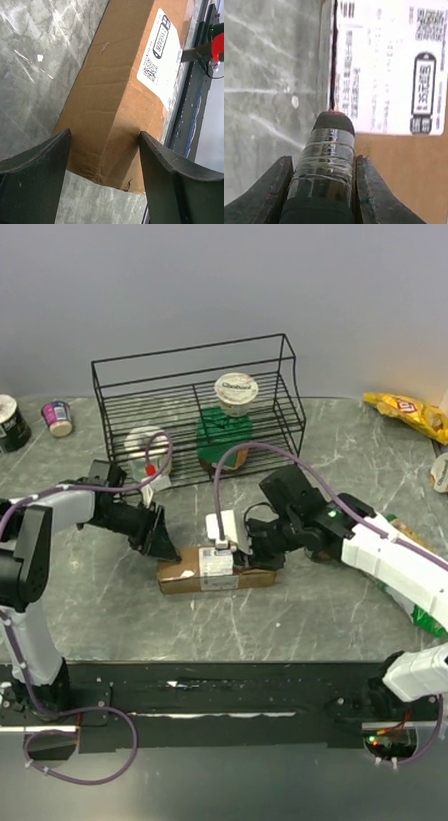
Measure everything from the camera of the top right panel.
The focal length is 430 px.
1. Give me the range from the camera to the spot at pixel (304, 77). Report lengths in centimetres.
~29.8 centimetres
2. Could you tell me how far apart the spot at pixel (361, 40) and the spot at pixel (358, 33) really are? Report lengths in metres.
~0.004 metres
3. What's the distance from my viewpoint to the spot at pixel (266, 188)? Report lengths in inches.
~4.3 inches
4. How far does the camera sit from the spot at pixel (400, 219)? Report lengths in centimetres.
~9.0 centimetres
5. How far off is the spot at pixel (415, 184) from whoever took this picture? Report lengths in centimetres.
~23.4 centimetres
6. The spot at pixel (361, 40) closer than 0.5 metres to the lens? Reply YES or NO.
YES
